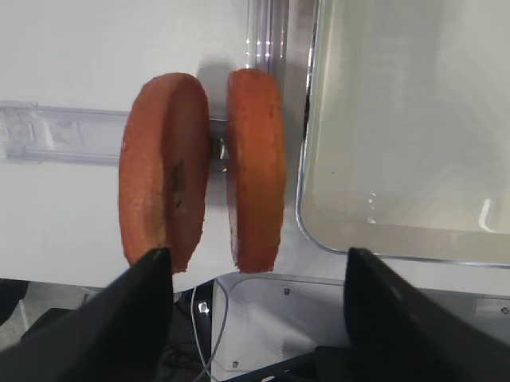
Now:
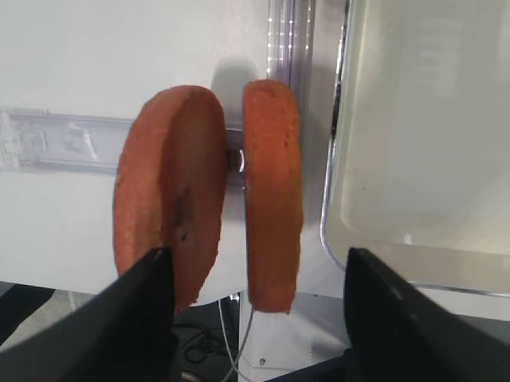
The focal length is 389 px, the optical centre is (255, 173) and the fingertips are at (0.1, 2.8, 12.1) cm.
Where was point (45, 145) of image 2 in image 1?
[32, 136]
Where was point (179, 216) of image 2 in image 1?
[176, 183]
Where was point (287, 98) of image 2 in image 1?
[269, 80]
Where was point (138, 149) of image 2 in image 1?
[141, 120]
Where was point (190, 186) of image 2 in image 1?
[183, 159]
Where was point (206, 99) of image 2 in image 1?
[195, 85]
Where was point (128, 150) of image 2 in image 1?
[132, 122]
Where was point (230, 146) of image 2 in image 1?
[213, 134]
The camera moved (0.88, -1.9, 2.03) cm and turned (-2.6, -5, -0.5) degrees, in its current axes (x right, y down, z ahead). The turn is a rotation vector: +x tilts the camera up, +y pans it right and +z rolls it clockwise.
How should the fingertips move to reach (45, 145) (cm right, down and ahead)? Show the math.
Match in image 1: (32, 136)
Lens distortion: small
With the camera's turn undone = (32, 136) rotated by (2.6, 5, 0.5) degrees = (74, 118)
Parallax in x = 74 - 45 = 29 px
Pixels from centre = 74 - 255 = -181 px
Depth = (focal length * move right - pixels from centre * move ahead) / parallax = (389 * 0.88 - (-181) * 2.03) / 29 = (342.32 - (-367.43)) / 29 = 709.75 / 29 = 24.5 cm
Right of the camera = (x - centre x) * depth / focal length = (45 - 255) * 24.5 / 389 = -13.2 cm
Down from the camera = (y - centre y) * depth / focal length = (145 - 173) * 24.5 / 389 = -1.8 cm
Offset = (right, down, depth) - fingertips = (-13.2, -1.8, 24.5) - (0.1, 2.8, 12.1) = (-13.3, -4.6, 12.4) cm
If I closed now, would that point be between the fingertips? no
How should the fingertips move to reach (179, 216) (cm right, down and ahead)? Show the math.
Match in image 1: (176, 183)
Lens distortion: small
With the camera's turn undone = (176, 183) rotated by (2.6, 5, 0.5) degrees = (211, 165)
Parallax in y = 165 - 216 = -51 px
Pixels from centre = 165 - 173 = -8 px
Depth = (focal length * move down - pixels from centre * move ahead) / parallax = (389 * (-1.9) - (-8) * 2.03) / (-51) = (-739.1 - (-16.24)) / (-51) = -722.86 / (-51) = 14.2 cm
Right of the camera = (x - centre x) * depth / focal length = (179 - 255) * 14.2 / 389 = -2.8 cm
Down from the camera = (y - centre y) * depth / focal length = (216 - 173) * 14.2 / 389 = 1.6 cm
Offset = (right, down, depth) - fingertips = (-2.8, 1.6, 14.2) - (0.1, 2.8, 12.1) = (-2.9, -1.2, 2.1) cm
If I closed now, would that point be between the fingertips? no
